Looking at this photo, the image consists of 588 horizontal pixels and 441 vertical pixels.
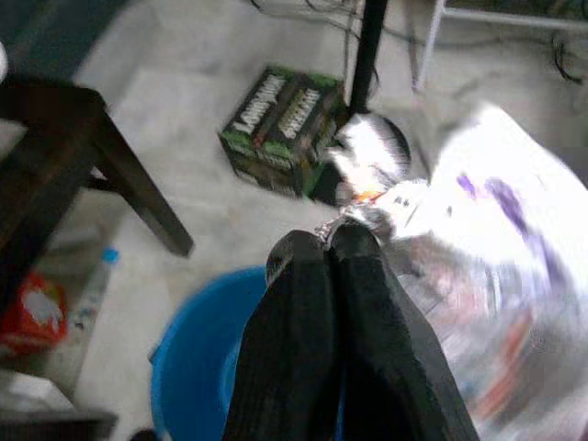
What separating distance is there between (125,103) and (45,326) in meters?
0.561

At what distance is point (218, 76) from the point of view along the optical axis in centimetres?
97.2

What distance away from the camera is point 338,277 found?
74mm

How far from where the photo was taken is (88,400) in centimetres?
66.6

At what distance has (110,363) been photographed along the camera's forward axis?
69.4 centimetres

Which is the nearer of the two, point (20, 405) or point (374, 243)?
point (374, 243)

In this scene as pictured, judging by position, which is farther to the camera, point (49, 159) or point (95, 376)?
point (95, 376)

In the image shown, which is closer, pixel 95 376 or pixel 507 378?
pixel 507 378

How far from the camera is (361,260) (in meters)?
0.074

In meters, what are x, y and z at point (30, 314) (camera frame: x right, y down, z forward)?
(-0.450, 0.163, 0.642)

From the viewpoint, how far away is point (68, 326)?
2.349ft

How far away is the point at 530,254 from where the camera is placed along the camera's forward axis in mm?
106

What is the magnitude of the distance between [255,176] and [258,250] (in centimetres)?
15.6

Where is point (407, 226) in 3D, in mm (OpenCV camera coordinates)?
(31, 2, 100)

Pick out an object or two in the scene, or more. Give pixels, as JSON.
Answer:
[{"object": "crinkly silver foil wrapper", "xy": [478, 230]}]

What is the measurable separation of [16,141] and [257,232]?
47.0 centimetres

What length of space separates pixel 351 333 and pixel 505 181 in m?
0.083

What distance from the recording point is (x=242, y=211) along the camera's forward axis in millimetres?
811
